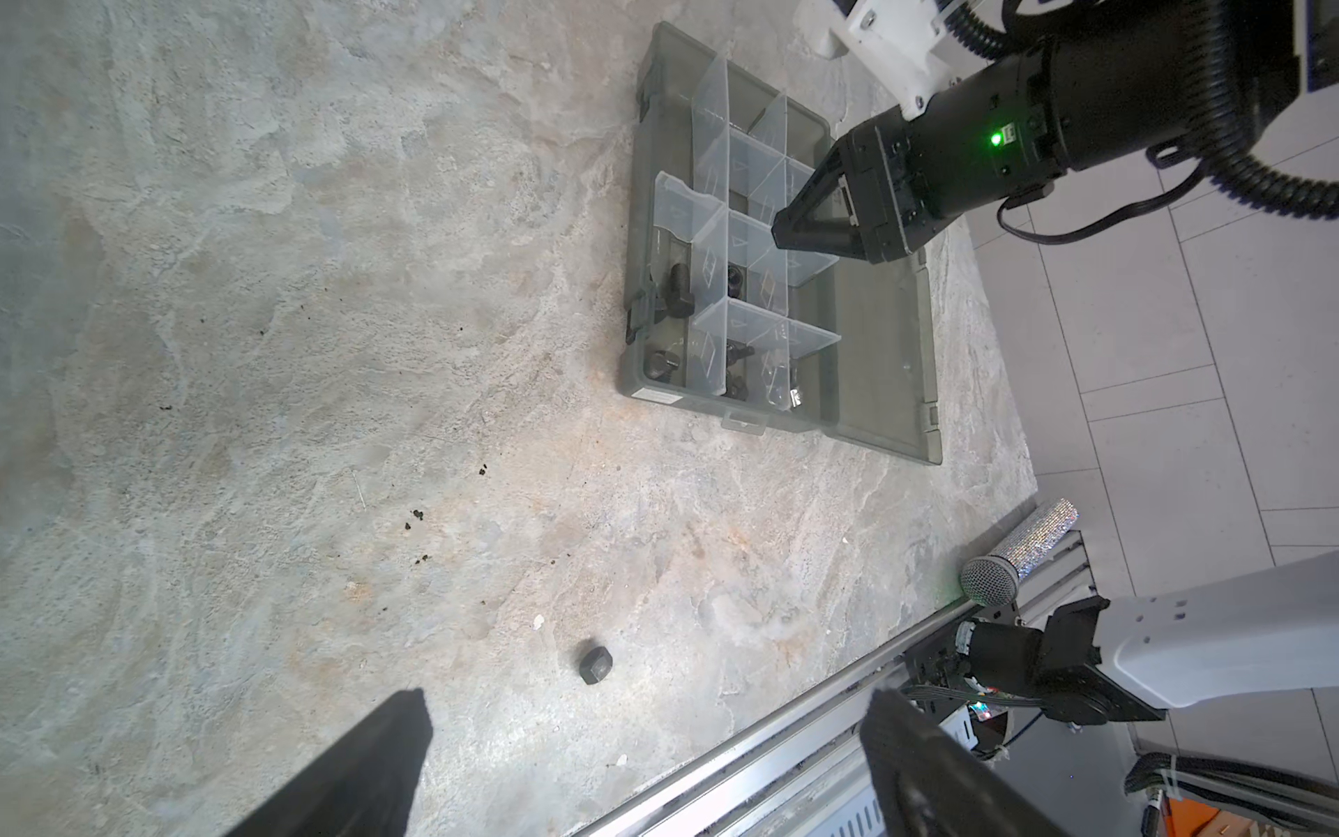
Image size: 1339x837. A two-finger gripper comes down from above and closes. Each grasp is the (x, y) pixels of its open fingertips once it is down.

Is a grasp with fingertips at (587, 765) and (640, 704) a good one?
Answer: No

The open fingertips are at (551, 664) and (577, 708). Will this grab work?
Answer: No

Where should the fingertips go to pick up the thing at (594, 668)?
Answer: [[580, 640], [603, 684]]

